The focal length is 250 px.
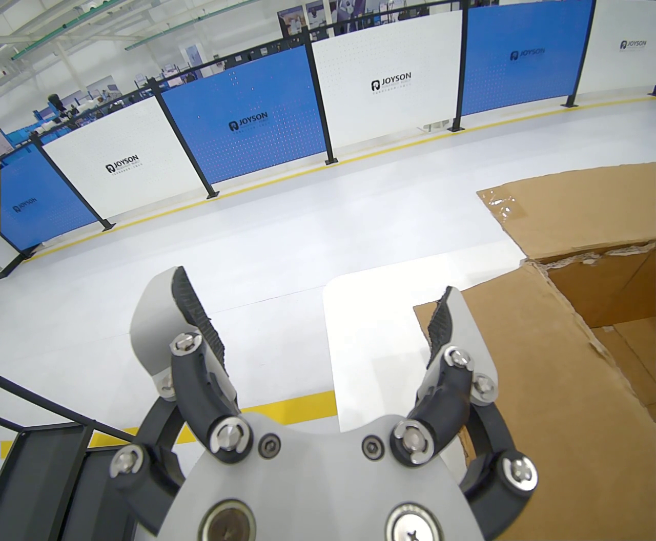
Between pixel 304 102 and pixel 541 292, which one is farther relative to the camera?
pixel 304 102

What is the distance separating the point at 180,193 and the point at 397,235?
2525mm

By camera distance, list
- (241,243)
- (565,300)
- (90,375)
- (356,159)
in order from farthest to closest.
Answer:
1. (356,159)
2. (241,243)
3. (90,375)
4. (565,300)

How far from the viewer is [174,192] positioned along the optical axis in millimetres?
2804

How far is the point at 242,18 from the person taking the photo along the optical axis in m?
3.721

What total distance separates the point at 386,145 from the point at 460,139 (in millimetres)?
781

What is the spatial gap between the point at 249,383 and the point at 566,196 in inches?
49.94

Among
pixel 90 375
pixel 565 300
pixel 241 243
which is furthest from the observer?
pixel 241 243

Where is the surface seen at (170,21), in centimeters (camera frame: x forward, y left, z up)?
(365.4, 244.6, 421.5)

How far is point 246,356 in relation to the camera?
128.8 cm

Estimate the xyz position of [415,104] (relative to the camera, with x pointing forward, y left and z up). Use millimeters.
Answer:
(2483, -1007, 1796)

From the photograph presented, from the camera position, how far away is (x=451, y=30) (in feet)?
6.766

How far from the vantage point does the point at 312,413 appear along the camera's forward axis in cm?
104.5

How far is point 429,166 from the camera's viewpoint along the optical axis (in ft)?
7.434

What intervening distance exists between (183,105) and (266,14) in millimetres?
3055

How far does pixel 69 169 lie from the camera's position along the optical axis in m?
2.455

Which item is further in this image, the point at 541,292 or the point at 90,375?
the point at 90,375

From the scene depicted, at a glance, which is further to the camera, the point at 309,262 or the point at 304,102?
the point at 304,102

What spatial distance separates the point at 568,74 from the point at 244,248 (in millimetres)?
3852

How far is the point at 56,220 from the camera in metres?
2.778

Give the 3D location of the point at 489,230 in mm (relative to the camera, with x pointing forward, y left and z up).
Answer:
(1558, -1108, 300)

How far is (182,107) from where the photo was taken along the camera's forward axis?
7.432ft

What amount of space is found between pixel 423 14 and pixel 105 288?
3661mm
